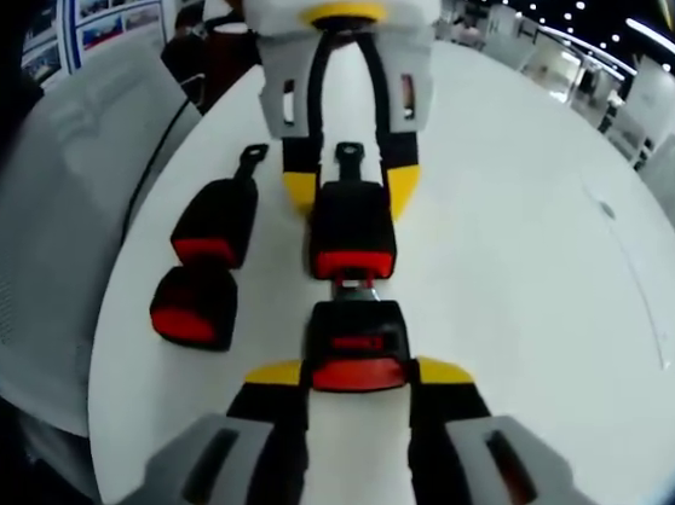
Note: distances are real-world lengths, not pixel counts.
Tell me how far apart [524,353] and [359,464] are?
0.124 metres

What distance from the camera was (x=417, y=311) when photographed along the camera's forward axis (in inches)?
5.91

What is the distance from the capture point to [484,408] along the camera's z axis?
0.059 m

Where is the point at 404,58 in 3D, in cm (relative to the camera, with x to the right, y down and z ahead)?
(3.4, -10.2, 10.3)

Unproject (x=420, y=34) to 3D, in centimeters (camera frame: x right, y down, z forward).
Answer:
(4.1, -11.4, 9.1)

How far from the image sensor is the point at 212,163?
24.3cm

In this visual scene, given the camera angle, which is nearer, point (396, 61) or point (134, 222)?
point (396, 61)

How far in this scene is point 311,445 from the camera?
0.106 meters

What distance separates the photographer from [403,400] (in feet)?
0.391

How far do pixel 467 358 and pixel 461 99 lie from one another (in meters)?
0.453

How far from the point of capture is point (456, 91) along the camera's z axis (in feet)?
1.334

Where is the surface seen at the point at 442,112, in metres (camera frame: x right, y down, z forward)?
(0.157, -0.213, 0.323)

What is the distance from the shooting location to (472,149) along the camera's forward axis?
26.2cm

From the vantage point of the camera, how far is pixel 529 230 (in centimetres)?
18.9

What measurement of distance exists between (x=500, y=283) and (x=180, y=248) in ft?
0.735

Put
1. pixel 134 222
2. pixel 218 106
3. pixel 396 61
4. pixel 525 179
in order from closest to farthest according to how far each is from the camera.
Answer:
pixel 396 61 < pixel 134 222 < pixel 525 179 < pixel 218 106

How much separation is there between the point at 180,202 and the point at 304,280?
0.152 meters

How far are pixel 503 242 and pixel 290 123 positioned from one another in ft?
0.605

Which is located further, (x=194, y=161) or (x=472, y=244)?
(x=194, y=161)

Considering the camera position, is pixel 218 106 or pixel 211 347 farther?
pixel 218 106

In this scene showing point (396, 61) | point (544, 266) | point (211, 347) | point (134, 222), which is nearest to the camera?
point (396, 61)

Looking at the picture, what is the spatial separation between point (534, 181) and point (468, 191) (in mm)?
118

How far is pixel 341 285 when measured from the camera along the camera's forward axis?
0.149 m
